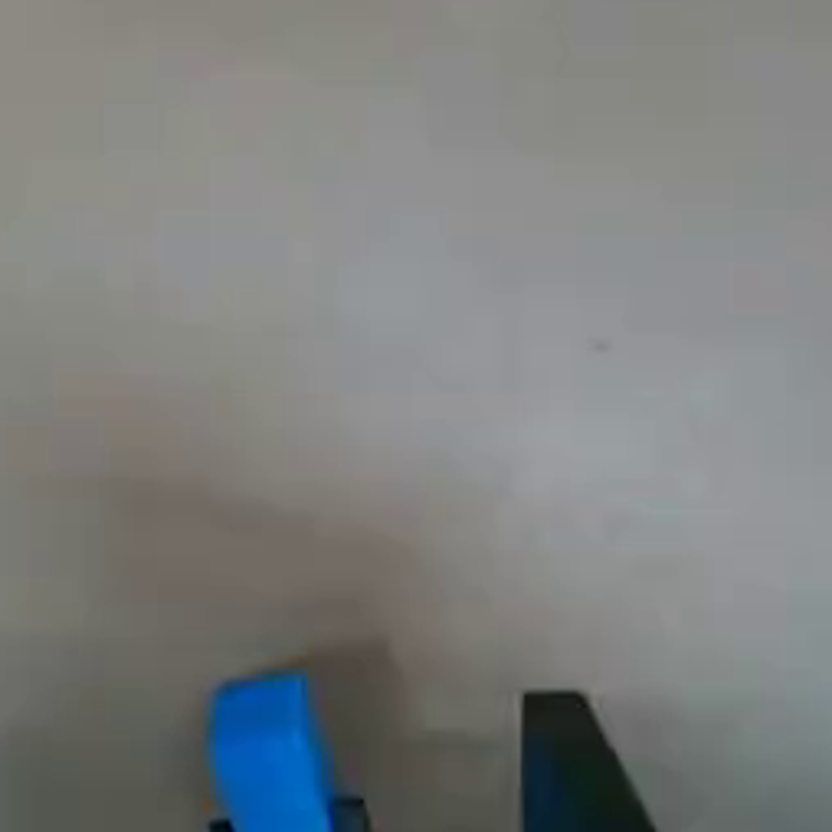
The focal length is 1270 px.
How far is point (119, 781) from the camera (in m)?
0.28
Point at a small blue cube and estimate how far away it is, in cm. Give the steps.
Location: (273, 771)
Edges: (220, 797), (328, 770)
Span in pixels = √((328 - 220)² + (797 - 770)²) = 111 px
Actual span ≈ 2.2 cm
Distance from the camera = focal length · actual span / span in pixels = 1270 · 2.2 / 111 = 25.2 cm
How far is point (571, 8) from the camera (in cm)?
22.9
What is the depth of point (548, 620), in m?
0.27
